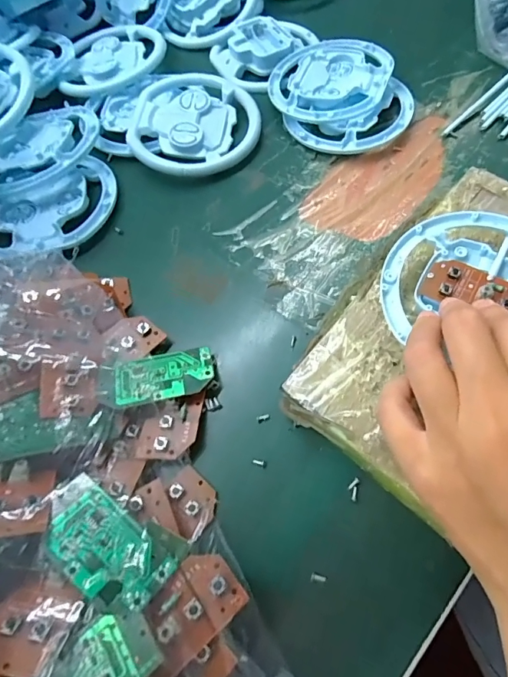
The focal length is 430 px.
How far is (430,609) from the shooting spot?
0.20 meters

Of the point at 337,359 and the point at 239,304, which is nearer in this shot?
the point at 337,359

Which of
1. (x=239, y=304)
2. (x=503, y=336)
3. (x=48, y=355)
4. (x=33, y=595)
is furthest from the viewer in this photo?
(x=239, y=304)

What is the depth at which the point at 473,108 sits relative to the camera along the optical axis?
31.8 centimetres

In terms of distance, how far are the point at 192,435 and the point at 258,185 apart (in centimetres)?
18.9

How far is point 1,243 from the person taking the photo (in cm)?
32.3

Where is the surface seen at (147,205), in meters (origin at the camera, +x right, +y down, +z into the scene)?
(-0.076, -0.101, 0.326)

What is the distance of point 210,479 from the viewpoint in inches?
9.40

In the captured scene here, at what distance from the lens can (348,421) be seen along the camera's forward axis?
0.22 meters

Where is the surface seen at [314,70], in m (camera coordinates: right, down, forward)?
(0.053, -0.232, 0.344)

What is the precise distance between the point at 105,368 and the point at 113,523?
0.277ft

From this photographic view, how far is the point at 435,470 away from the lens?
164mm

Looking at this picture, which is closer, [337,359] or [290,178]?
[337,359]

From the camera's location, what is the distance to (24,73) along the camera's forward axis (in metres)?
0.36

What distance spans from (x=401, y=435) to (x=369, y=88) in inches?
11.23

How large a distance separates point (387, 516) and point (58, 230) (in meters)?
0.28

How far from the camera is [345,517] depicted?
0.22 m

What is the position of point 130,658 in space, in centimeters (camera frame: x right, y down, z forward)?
(-4.3, 11.7, 18.3)

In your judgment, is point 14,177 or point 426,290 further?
point 14,177

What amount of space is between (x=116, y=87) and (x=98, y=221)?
0.15m

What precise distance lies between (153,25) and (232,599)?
0.47 m

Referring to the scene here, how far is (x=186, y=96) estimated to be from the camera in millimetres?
344

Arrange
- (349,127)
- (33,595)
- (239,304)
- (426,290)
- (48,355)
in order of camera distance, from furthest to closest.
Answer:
(349,127) → (239,304) → (48,355) → (426,290) → (33,595)
